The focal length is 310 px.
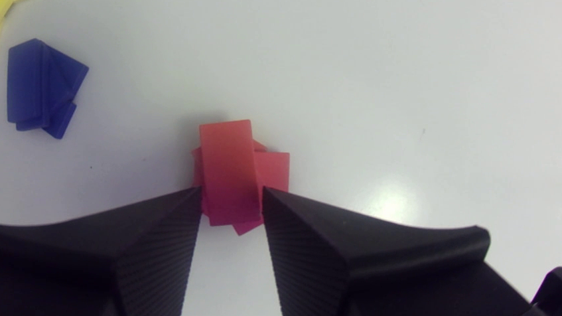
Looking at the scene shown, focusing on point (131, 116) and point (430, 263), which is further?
point (131, 116)

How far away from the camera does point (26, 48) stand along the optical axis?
10.7 cm

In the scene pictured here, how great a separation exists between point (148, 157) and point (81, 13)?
0.314 feet

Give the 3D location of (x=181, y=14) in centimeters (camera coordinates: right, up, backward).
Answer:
(-5.1, 7.5, -14.0)

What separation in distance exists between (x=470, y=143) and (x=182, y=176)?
0.167 m

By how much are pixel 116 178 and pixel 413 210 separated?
0.158 metres

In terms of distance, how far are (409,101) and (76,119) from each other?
0.592 ft

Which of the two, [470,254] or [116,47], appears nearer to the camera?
[470,254]

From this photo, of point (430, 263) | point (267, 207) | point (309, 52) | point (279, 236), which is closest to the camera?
point (430, 263)

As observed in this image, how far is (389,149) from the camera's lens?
0.155 meters

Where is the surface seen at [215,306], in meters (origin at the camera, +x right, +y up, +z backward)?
(-0.031, -0.079, -0.143)

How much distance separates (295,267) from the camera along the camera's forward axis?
90 mm

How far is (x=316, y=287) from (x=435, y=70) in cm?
14.6

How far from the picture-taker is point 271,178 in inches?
5.47

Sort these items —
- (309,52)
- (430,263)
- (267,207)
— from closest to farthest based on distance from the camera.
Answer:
(430,263) < (267,207) < (309,52)

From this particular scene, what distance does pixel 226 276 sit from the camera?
5.66 inches

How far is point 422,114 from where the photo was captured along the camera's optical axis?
0.158 meters

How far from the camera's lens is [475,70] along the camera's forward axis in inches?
6.47

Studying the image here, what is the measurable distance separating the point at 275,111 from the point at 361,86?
0.157ft

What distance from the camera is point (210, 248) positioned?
143 mm

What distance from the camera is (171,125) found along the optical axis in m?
0.140

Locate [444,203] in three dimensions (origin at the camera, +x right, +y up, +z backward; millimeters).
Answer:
(97, -29, -160)

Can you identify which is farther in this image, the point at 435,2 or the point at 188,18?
the point at 435,2
